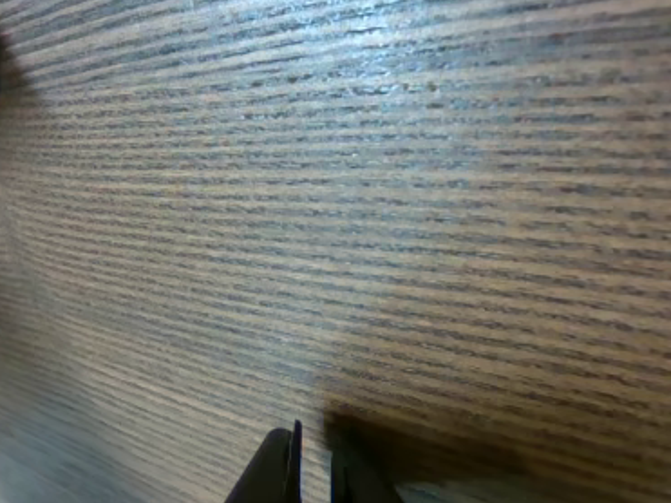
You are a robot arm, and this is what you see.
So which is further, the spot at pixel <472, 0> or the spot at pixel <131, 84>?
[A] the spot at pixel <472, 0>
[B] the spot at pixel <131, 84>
[B] the spot at pixel <131, 84>
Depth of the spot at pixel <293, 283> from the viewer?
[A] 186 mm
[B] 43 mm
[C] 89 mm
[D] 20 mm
[C] 89 mm
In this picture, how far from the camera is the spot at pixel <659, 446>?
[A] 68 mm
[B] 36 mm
[A] 68 mm
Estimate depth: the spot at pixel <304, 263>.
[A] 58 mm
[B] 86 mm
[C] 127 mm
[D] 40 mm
[B] 86 mm
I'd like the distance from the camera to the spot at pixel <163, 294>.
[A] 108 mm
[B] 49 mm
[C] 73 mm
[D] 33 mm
[A] 108 mm
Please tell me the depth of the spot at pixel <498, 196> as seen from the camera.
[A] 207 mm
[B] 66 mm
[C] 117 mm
[B] 66 mm
